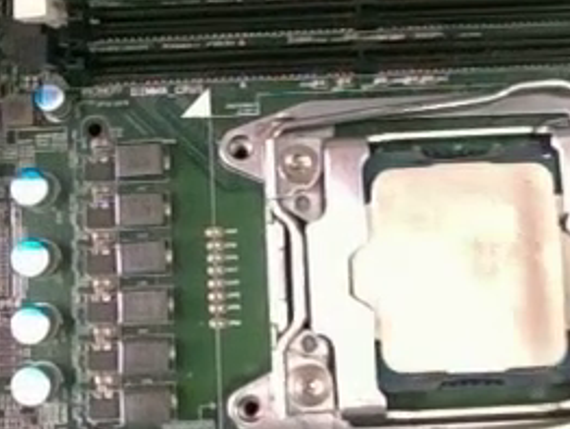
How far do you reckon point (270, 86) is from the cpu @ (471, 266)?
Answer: 58 millimetres
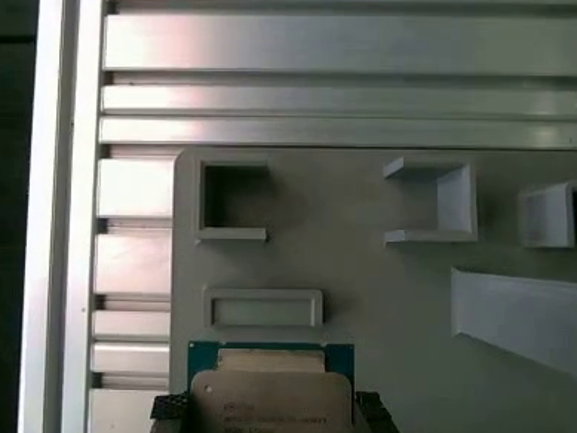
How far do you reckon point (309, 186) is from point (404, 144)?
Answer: 56 millimetres
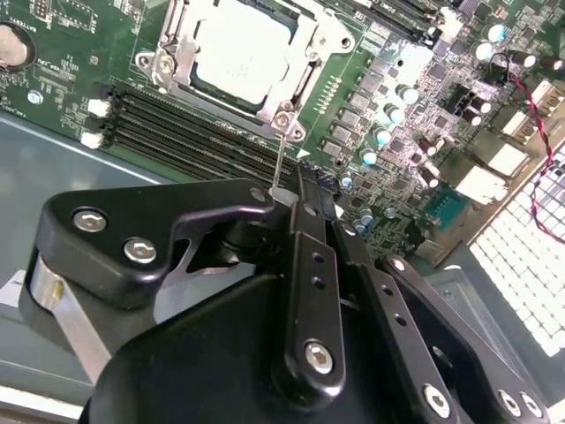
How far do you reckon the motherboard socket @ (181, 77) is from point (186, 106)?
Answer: 18 millimetres
